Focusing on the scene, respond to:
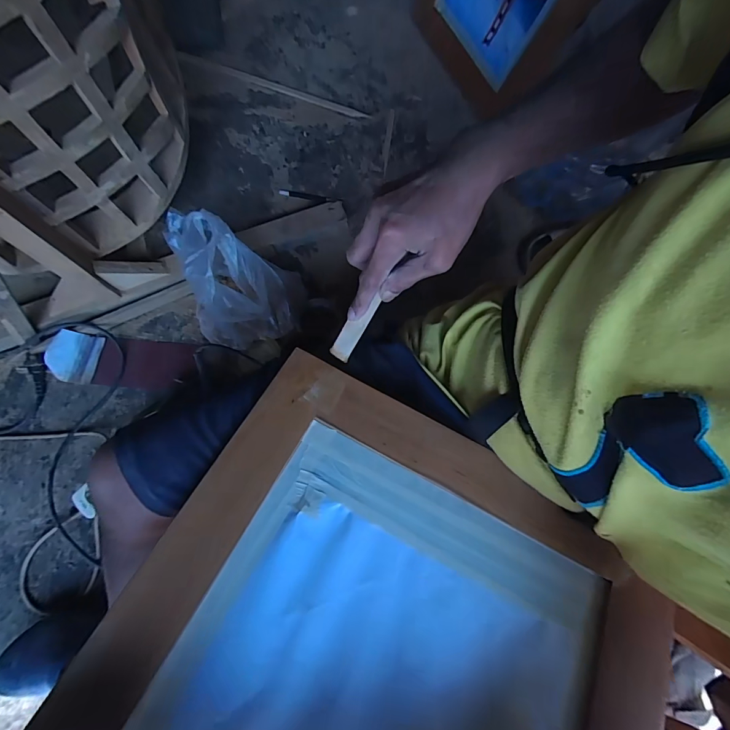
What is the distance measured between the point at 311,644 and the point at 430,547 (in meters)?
0.123

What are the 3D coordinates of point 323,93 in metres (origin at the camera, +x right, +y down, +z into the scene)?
(-0.103, -0.674, 0.916)

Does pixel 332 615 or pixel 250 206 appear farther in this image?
pixel 250 206

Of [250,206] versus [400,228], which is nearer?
[400,228]

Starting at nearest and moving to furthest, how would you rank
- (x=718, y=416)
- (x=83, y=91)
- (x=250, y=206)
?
(x=718, y=416) → (x=83, y=91) → (x=250, y=206)

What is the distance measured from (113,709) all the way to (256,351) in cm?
55.3

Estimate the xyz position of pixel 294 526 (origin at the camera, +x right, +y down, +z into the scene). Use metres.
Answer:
(-0.062, 0.142, 0.324)

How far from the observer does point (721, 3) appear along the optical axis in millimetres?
225

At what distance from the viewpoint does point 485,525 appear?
346 millimetres

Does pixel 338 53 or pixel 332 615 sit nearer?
pixel 332 615

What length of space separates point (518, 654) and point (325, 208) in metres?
0.776

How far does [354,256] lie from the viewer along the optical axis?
35.0cm

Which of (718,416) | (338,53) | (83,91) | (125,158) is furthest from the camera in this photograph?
(338,53)

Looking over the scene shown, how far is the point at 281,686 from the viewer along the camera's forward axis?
0.915ft

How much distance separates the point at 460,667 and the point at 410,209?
376 mm

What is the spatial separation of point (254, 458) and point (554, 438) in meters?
0.263

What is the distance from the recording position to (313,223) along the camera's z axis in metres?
0.775

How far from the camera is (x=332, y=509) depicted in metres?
0.336

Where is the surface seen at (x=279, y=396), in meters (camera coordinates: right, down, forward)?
(-0.085, 0.031, 0.368)

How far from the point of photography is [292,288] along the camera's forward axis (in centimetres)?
73.5

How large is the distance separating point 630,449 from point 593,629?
200mm

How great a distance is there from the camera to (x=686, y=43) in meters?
0.250

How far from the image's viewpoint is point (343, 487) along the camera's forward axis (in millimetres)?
347
